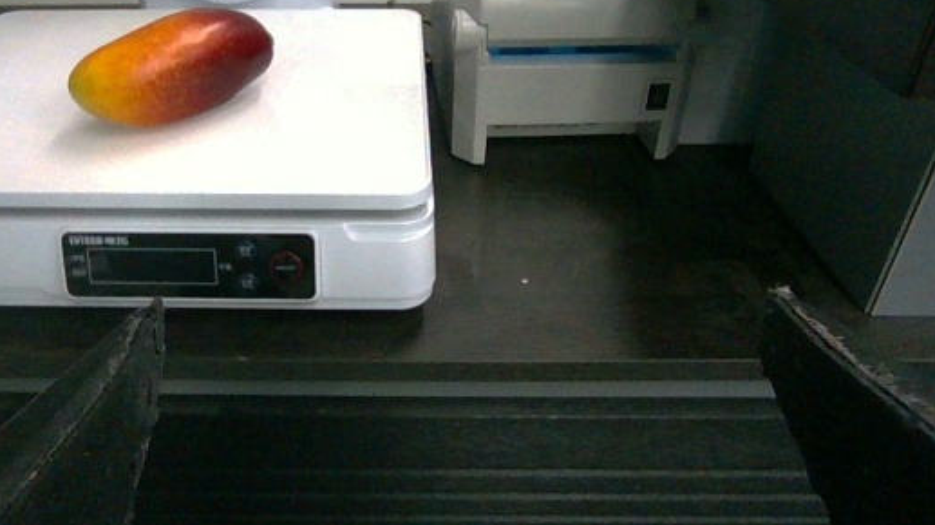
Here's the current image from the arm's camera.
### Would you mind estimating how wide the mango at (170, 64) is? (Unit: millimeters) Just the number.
58

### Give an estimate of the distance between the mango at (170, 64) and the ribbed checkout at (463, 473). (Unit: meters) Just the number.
0.283

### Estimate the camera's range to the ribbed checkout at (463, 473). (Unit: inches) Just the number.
16.5

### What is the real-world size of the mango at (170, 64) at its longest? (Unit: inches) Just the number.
4.3

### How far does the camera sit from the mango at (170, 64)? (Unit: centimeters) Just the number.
40.2

